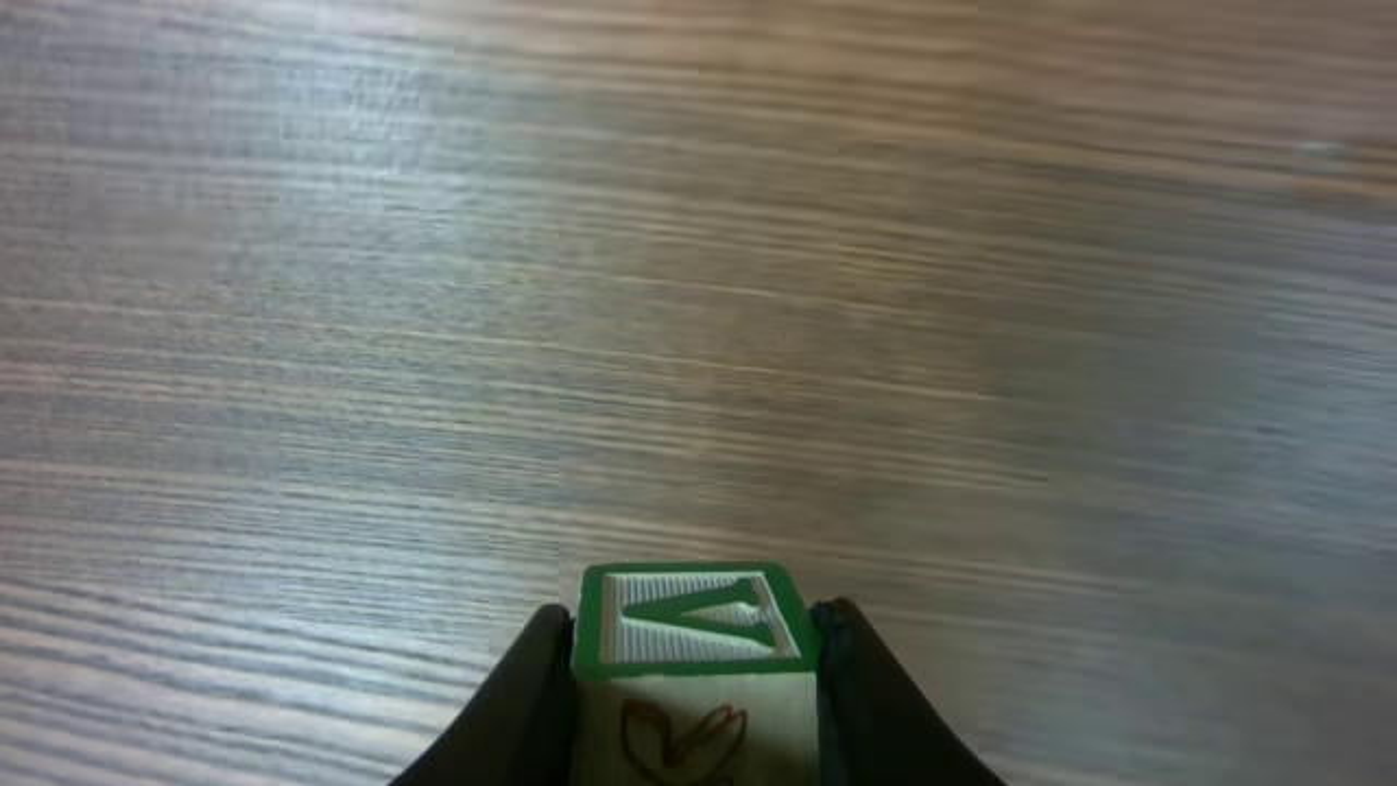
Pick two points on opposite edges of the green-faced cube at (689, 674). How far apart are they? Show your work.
True span ≈ 2.6 cm
Edge pixels: (575, 674), (815, 674)
Span in the image = 815 − 575 = 240 px
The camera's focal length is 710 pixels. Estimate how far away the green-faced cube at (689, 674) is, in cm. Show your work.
Distance from the camera = focal length × true span / span in the image = 710 × 2.6 / 240 = 7.7 cm
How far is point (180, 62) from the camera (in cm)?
13.6
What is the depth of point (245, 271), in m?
0.14
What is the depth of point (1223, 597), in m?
0.14
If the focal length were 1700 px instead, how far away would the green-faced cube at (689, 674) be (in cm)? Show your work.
Distance from the camera = focal length × true span / span in the image = 1700 × 2.6 / 240 = 18.4 cm
